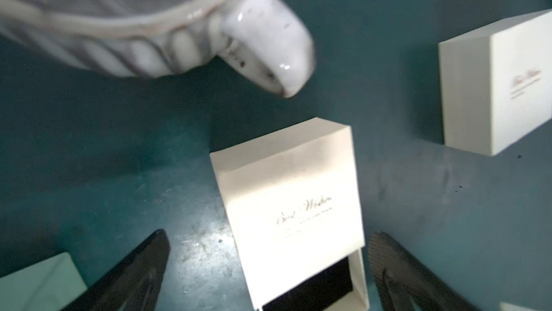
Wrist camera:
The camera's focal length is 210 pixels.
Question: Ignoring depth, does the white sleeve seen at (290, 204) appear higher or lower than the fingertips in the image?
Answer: Higher.

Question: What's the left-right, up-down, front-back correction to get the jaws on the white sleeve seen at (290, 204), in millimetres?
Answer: 10 millimetres right, 5 millimetres up and 18 millimetres forward.

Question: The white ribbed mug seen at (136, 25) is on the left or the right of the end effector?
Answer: Left.

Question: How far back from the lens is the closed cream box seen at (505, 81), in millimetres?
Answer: 155 millimetres.

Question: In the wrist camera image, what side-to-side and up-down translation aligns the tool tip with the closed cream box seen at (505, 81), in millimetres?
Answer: 173 millimetres right and 47 millimetres up.

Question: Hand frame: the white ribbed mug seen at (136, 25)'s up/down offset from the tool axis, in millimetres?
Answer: 86 millimetres up.

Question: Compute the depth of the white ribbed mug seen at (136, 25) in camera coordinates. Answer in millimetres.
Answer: 46 millimetres.

